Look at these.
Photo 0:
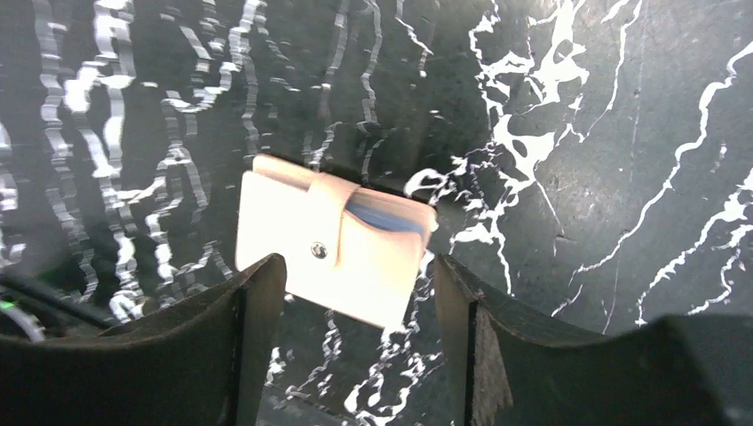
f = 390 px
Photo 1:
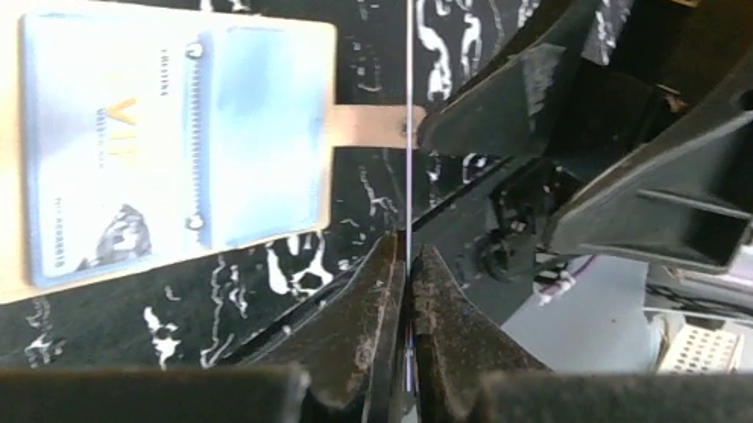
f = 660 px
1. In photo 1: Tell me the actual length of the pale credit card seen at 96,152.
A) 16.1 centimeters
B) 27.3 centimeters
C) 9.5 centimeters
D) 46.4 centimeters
C
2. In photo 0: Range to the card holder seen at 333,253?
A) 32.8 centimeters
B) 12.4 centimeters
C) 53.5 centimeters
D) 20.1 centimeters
D
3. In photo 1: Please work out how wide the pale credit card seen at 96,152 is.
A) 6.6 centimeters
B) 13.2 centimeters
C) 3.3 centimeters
A
